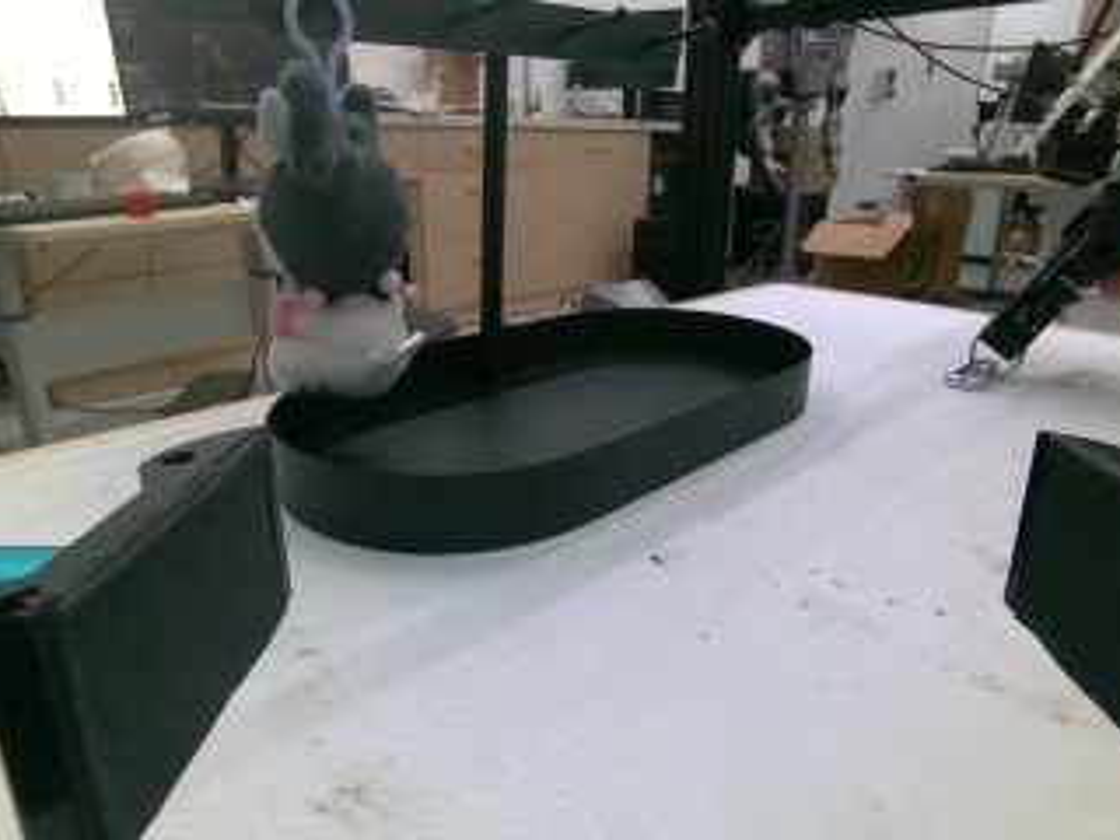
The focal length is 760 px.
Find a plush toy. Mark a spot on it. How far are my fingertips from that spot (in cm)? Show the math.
Where the fingertips would meet: at (635, 470), depth ~ 11.4 cm
Plush toy: at (330, 215), depth ~ 28.9 cm
Forward = object depth - fingertip depth = 28.9 - 11.4 = 17.5 cm
Right of the fingertips ~ -10.1 cm
Down from the fingertips ~ -8.5 cm
Straight-line distance = sqrt(forward**2 + right**2 + down**2) = sqrt(17.5**2 + (-10.1)**2 + (-8.5)**2) = 21.9 cm
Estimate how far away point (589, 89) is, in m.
3.452
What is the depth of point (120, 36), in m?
1.531
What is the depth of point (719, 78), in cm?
183.8
